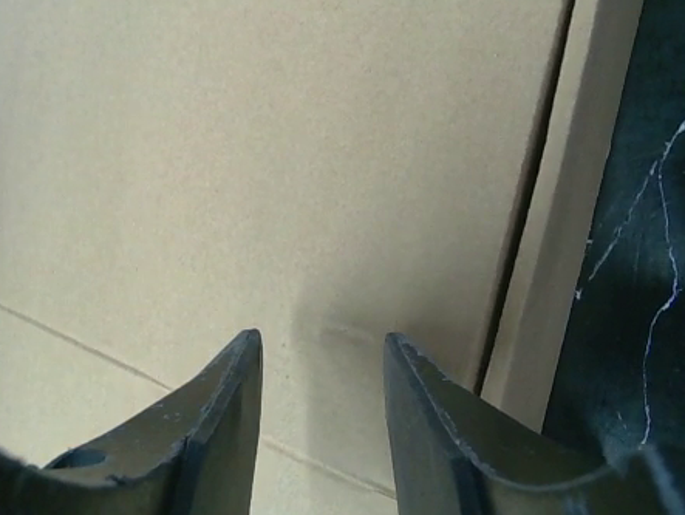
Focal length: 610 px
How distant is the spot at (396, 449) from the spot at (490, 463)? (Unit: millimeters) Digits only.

52

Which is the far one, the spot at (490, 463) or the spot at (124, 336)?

spot at (124, 336)

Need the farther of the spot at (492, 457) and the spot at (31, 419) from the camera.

spot at (31, 419)

